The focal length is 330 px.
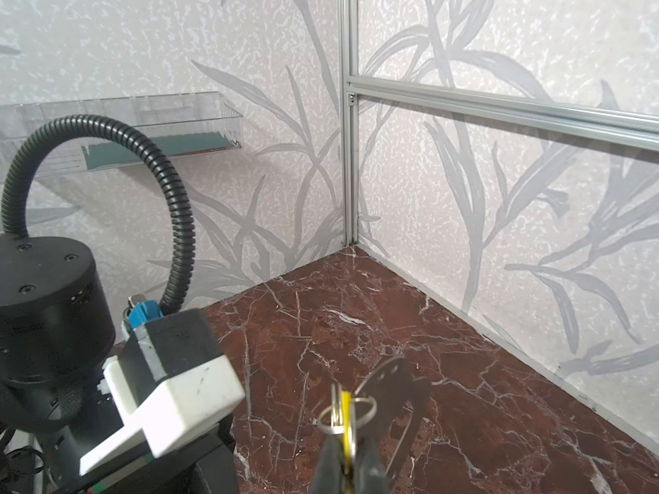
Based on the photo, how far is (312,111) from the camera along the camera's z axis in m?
0.800

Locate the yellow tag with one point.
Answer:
(346, 422)

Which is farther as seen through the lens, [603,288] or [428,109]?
[428,109]

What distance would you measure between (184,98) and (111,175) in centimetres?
18.7

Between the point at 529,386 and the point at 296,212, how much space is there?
0.622 metres

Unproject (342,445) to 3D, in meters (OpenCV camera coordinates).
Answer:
(0.004, 0.048, 0.085)

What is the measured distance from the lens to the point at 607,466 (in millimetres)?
432

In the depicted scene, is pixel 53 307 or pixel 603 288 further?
pixel 603 288

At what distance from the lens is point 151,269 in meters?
0.737

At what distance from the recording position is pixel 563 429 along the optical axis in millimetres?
477

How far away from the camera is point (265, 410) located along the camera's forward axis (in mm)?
538

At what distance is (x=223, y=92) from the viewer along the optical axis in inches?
26.96

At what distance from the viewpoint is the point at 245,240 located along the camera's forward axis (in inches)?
32.74

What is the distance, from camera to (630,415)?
1.616 feet

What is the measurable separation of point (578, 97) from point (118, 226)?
31.37 inches

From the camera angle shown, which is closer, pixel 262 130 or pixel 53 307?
pixel 53 307

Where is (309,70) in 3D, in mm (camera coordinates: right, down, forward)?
(-43, -366, 760)

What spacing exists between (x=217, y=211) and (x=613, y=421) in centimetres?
81.6
